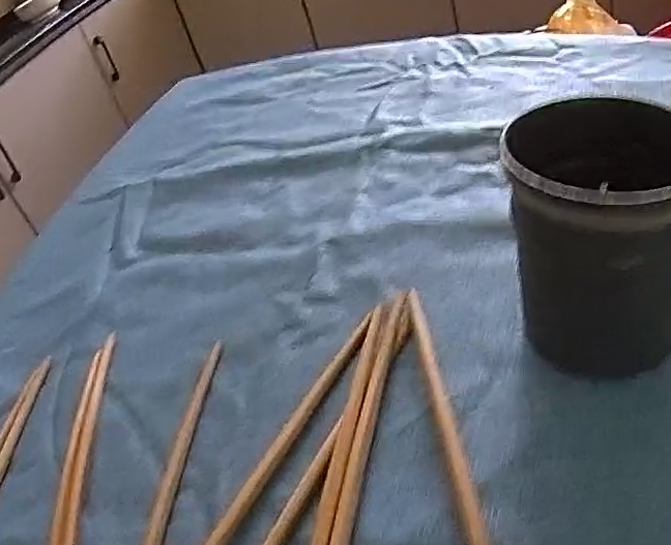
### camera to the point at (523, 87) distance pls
around 47.1 centimeters

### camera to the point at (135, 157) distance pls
around 57.4 centimeters

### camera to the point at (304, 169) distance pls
around 45.4 centimeters

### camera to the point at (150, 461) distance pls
around 29.6 centimeters

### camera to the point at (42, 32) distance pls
around 121.5 centimeters

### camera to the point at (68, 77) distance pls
around 129.4 centimeters

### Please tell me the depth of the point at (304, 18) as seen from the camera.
around 156.9 centimeters

